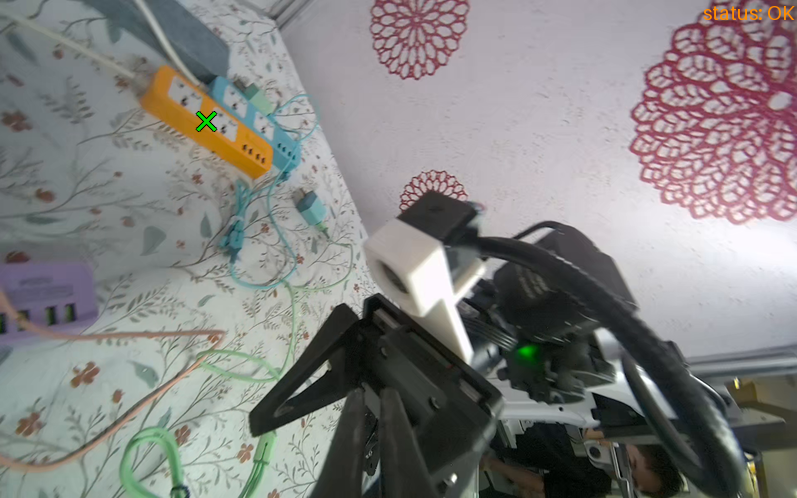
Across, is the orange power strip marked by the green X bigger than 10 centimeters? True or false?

False.

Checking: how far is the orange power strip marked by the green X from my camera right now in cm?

Depth: 34.8 centimeters.

